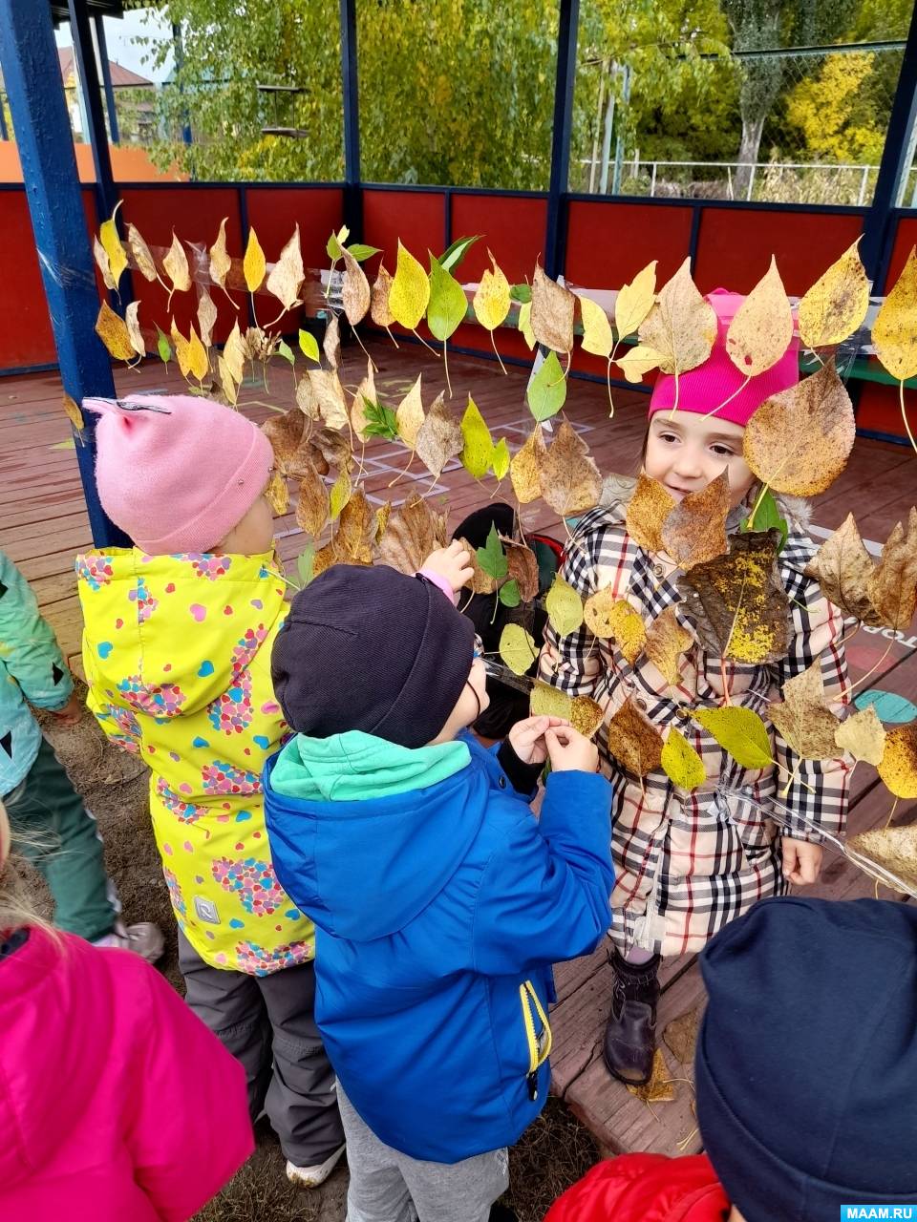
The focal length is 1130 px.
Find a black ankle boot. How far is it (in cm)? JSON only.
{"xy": [632, 1021], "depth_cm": 148.9}
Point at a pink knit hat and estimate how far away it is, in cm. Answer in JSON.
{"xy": [176, 468], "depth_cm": 128.0}
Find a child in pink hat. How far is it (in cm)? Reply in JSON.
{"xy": [724, 815], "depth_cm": 133.3}
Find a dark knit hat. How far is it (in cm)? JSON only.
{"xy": [371, 655], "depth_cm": 101.8}
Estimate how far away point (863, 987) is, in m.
0.787
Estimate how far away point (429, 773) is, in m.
1.032
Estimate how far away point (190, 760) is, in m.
1.349
